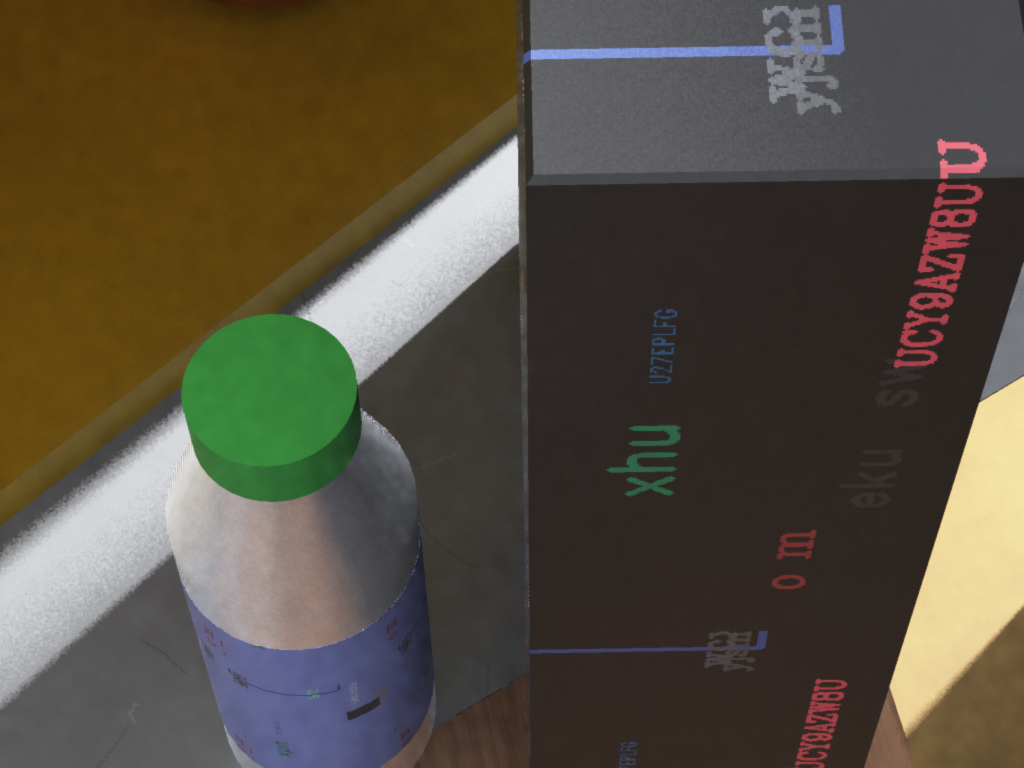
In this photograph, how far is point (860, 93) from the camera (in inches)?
10.02

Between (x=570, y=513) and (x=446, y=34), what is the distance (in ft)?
1.05

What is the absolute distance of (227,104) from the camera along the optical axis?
60.6 cm

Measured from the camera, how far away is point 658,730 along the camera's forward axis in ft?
1.24

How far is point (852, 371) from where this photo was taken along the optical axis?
0.931 feet

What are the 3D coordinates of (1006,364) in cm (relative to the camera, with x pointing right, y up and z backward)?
(11.7, 0.5, -58.2)

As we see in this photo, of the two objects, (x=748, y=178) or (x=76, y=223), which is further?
(x=76, y=223)

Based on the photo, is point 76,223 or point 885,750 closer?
point 885,750

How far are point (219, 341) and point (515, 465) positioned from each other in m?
0.16

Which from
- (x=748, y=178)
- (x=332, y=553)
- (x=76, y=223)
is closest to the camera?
(x=748, y=178)

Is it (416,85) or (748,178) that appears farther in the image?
(416,85)

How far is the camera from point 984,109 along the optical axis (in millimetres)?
253

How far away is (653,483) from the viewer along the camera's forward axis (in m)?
0.31

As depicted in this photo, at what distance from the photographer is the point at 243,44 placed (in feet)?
2.02

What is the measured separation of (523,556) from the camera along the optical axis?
0.56 meters

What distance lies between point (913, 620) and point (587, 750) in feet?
3.99

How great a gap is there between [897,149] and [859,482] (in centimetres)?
6.8

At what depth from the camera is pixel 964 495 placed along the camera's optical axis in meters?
1.62

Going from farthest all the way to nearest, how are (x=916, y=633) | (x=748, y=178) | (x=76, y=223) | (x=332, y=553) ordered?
(x=916, y=633) > (x=76, y=223) > (x=332, y=553) > (x=748, y=178)

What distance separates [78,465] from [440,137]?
119mm

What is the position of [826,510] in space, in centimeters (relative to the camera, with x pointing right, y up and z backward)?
(4.0, -1.6, -31.4)

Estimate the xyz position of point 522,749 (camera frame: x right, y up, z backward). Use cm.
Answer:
(0.2, -8.0, -53.6)

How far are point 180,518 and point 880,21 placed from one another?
8.66 inches
